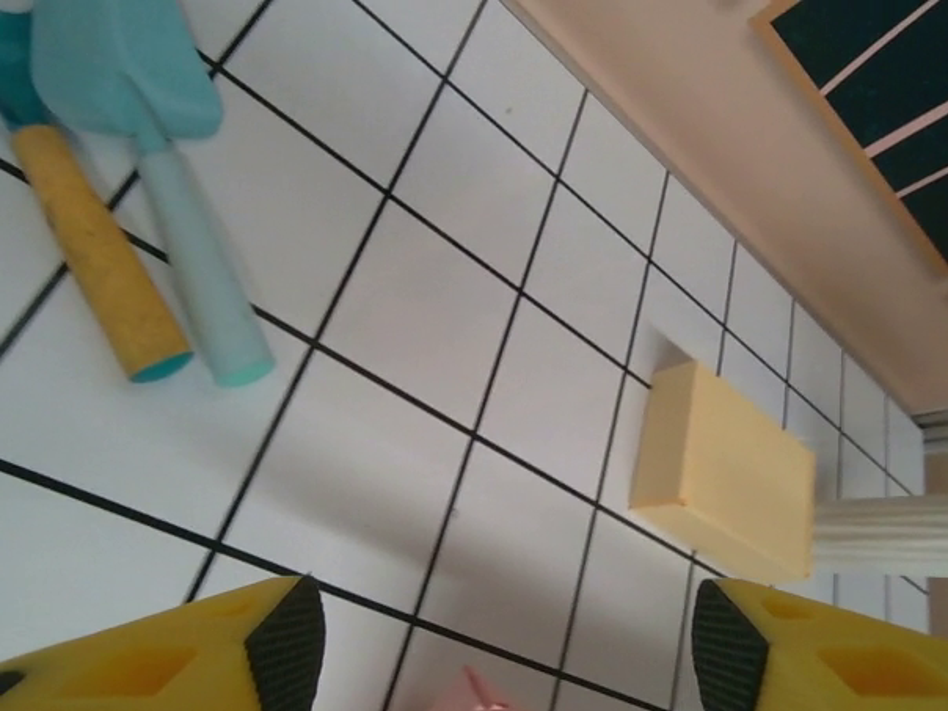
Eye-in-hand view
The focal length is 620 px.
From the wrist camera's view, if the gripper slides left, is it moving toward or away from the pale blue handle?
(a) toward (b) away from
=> a
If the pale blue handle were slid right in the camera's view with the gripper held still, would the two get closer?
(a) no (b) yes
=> b
